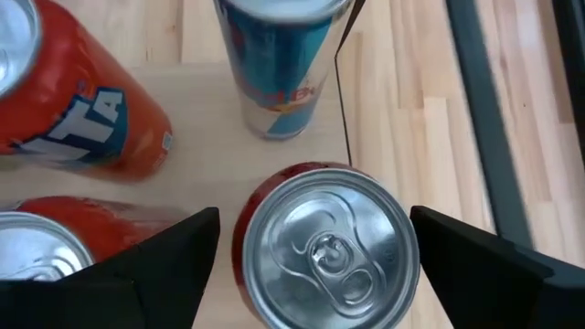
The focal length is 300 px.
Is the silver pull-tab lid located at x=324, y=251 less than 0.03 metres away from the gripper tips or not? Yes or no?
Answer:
Yes
